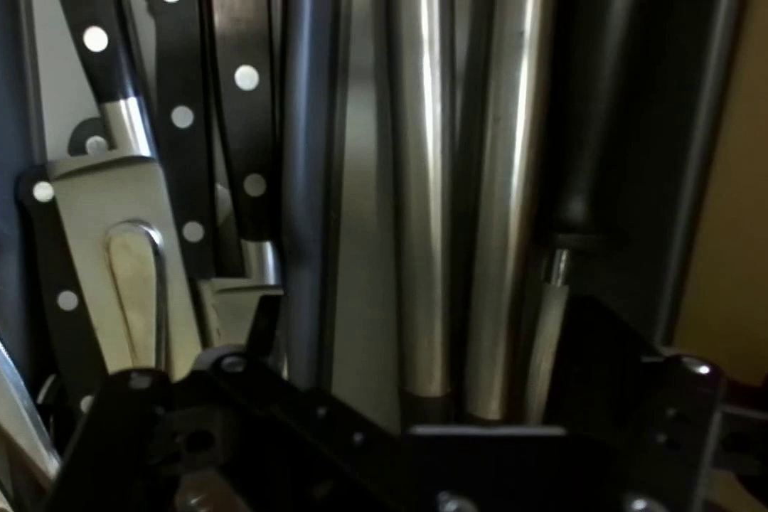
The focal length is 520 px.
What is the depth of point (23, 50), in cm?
17.9
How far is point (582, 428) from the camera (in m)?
0.182
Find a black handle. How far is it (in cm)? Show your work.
Position in the image: (104, 61)
Opposite edges: (77, 53), (130, 40)
Span in the image = √((130 - 77)² + (53 - 40)²) = 55 px
True span ≈ 1.6 cm
Depth = focal length × true span / span in the image = 520 × 1.6 / 55 = 15.1 cm
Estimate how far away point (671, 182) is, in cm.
15.3
